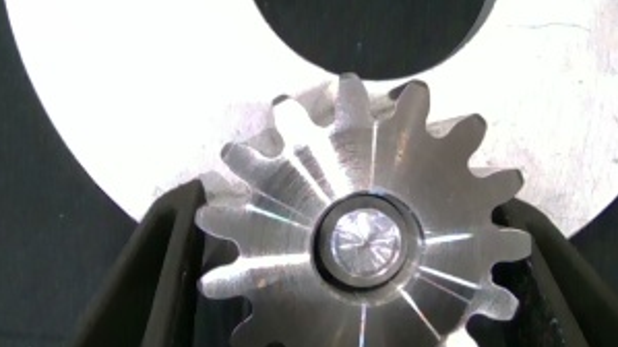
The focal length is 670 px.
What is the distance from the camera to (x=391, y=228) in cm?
10.0

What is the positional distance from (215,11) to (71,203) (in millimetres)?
47

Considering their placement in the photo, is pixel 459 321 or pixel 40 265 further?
pixel 40 265

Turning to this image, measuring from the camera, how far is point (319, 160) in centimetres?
10.0

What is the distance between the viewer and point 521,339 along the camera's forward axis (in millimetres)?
102

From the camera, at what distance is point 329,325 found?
0.325ft

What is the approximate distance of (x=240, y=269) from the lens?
10.0 centimetres

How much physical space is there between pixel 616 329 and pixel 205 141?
0.243 feet

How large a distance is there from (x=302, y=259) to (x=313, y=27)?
2.15 inches

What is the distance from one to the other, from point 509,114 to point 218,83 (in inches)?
2.18

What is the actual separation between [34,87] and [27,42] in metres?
0.012

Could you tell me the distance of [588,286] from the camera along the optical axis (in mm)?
96

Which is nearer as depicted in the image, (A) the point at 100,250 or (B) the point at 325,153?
(B) the point at 325,153

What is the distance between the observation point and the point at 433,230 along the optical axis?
3.91 inches

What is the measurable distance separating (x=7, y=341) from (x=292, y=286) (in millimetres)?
68

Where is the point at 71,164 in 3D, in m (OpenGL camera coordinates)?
(-0.047, 0.002, -0.131)

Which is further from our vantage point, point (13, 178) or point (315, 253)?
point (13, 178)

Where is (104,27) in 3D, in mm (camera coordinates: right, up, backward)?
(-37, 26, -122)

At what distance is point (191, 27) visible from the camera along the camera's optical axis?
0.124 m

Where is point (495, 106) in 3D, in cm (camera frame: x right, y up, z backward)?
(3.5, 1.2, -13.0)

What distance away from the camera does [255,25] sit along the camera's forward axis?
12.7 cm
